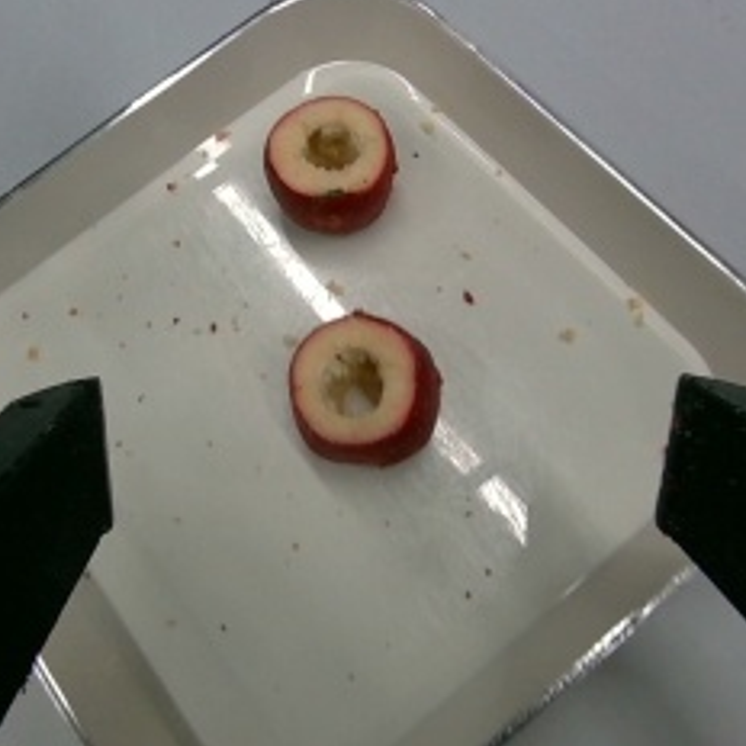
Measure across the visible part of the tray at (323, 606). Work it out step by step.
Actual size ≈ 15.0 cm
Opposite edges: (126, 114), (552, 695)
Size in the image = sqrt((552 - 126)^2 + (695 - 114)^2) = 720 px
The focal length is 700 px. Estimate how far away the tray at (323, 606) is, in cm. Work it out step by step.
Depth = focal length * actual size / size in the image = 700 * 15.0 / 720 = 14.6 cm
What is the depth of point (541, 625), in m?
0.13
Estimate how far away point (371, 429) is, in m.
0.13
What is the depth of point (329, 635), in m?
0.14
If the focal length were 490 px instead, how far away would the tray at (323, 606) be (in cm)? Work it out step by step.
Depth = focal length * actual size / size in the image = 490 * 15.0 / 720 = 10.2 cm
